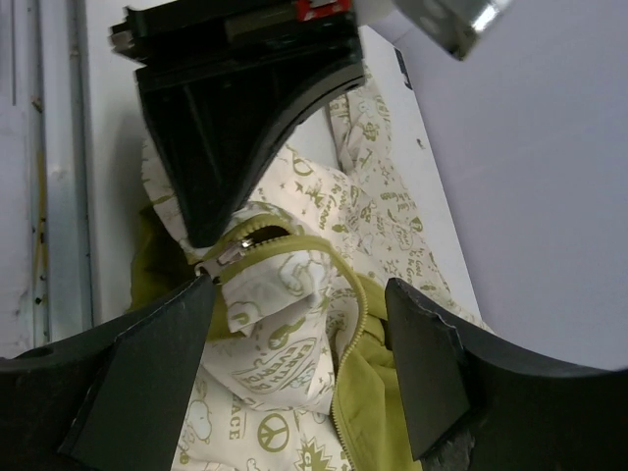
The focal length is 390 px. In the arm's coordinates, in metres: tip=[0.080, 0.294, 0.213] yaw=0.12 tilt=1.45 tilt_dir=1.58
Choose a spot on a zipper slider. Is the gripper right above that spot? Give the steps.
Zipper slider: pixel (234, 250)
Where the gripper would land: (112, 361)
Error right in the image ≈ 0.002 m
Error up in the image ≈ 0.035 m
Image right, in the arm's axes = (cos(yaw), sin(yaw)) = (cos(0.12), sin(0.12)) = (0.993, 0.120)
Image up, in the arm's axes = (-sin(yaw), cos(yaw)) = (-0.120, 0.993)
Move = error right * image right + error up * image up = 0.002 * (0.993, 0.120) + 0.035 * (-0.120, 0.993) = (-0.002, 0.035) m
Target = tip + move = (0.080, 0.294) + (-0.002, 0.035) = (0.078, 0.329) m
Distance to move = sqrt((-0.002)^2 + 0.035^2) = 0.035 m
Lined up (within 0.02 m)? 0.035 >= 0.02, so no
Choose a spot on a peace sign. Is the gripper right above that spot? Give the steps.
Peace sign: pixel (273, 432)
Where the gripper would land: (112, 361)
Error right in the image ≈ 0.148 m
Error up in the image ≈ -0.038 m
Image right, in the arm's axes = (cos(yaw), sin(yaw)) = (cos(0.12), sin(0.12)) = (0.993, 0.120)
Image up, in the arm's axes = (-sin(yaw), cos(yaw)) = (-0.120, 0.993)
Move = error right * image right + error up * image up = 0.148 * (0.993, 0.120) + (-0.038) * (-0.120, 0.993) = (0.152, -0.020) m
Target = tip + move = (0.080, 0.294) + (0.152, -0.020) = (0.232, 0.274) m
Distance to move = sqrt(0.152^2 + (-0.020)^2) = 0.153 m
Lined up (within 0.02 m)? 0.153 >= 0.02, so no
